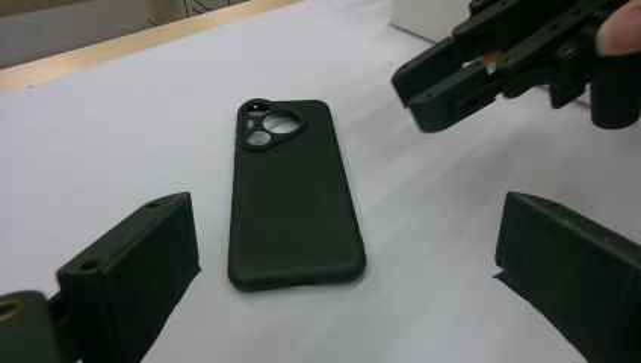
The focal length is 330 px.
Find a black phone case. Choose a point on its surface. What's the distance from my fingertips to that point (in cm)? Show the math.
Where the fingertips would meet: at (348, 203), depth: about 11.4 cm
Black phone case: at (295, 236), depth: about 19.6 cm
Ahead = object depth - fingertip depth = 19.6 - 11.4 = 8.2 cm
Right of the fingertips: about -2.5 cm
Down from the fingertips: about 2.5 cm
Total distance = sqrt(ahead^2 + right^2 + down^2) = sqrt(8.2^2 + (-2.5)^2 + 2.5^2) = 8.9 cm
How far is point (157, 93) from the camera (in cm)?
30.1
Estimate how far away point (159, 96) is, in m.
0.30
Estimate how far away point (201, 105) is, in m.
0.29
